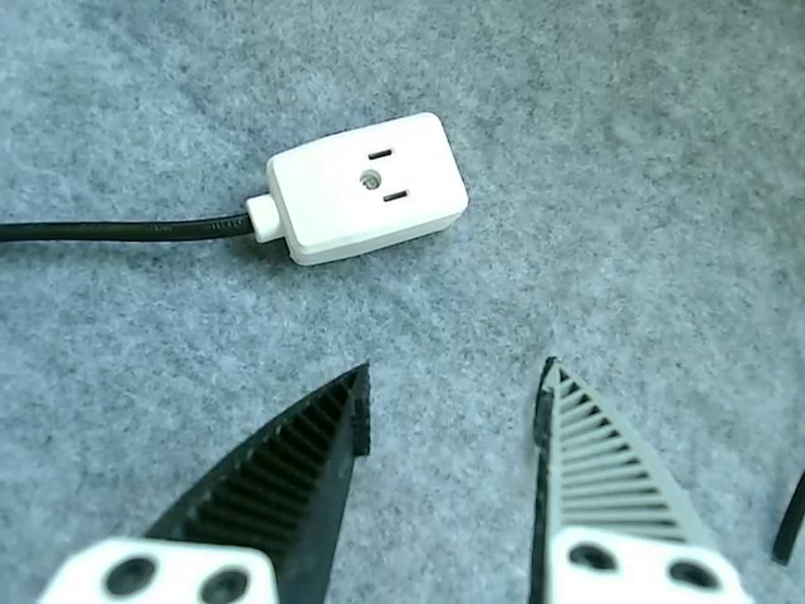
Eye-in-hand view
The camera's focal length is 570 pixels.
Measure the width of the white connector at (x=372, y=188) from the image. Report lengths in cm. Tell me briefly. Maybe 3.2 centimeters.
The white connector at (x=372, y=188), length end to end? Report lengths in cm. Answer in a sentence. It's 5.7 centimeters long.
